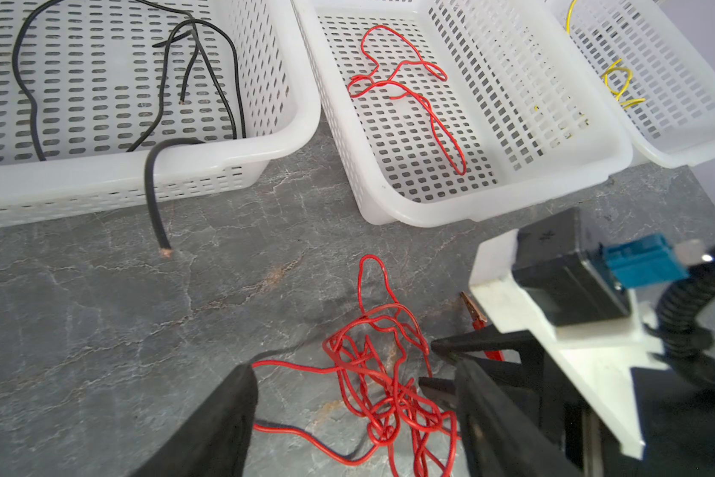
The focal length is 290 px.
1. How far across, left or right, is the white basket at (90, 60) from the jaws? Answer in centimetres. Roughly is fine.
22cm to the left
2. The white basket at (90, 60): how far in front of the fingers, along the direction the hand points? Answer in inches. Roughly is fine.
9in
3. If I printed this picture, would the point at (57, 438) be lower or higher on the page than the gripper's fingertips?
lower
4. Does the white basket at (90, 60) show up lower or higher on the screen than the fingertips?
higher
